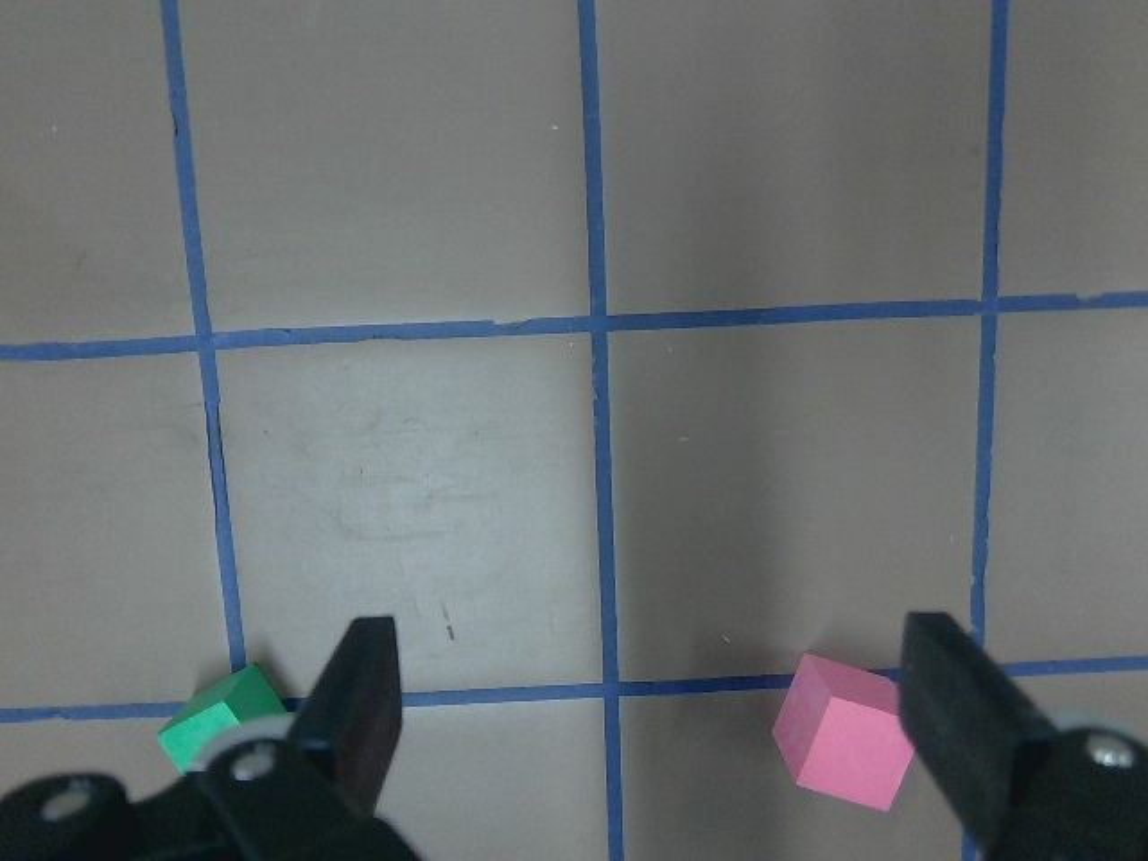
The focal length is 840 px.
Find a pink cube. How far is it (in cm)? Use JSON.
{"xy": [843, 743], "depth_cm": 48.7}
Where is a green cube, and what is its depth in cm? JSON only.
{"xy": [244, 695], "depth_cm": 51.0}
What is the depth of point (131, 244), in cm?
49.6
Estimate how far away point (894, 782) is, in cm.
49.2
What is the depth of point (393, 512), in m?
0.525
